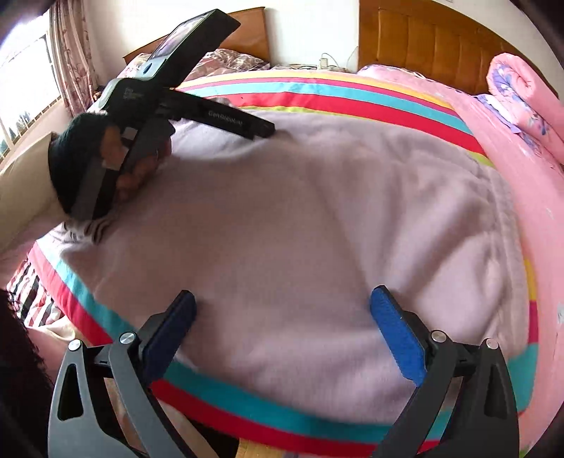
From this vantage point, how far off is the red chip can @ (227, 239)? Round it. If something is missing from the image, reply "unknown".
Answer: unknown
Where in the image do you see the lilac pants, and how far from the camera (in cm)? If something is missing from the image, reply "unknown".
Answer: (300, 218), 14 cm
